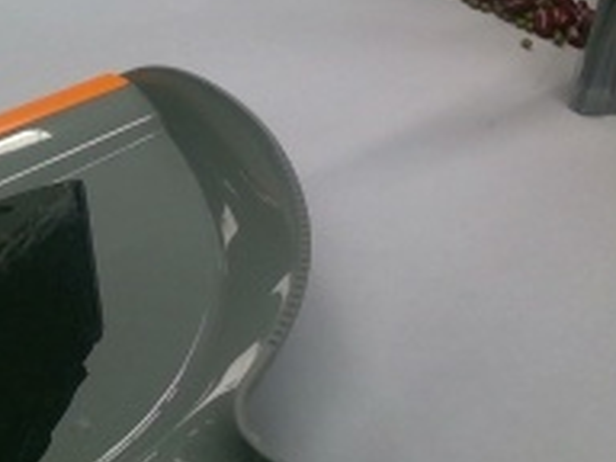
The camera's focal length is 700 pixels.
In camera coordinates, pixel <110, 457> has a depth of 6 inches.
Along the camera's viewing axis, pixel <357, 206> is 9 inches out.
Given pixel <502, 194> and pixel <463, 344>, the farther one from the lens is pixel <502, 194>.
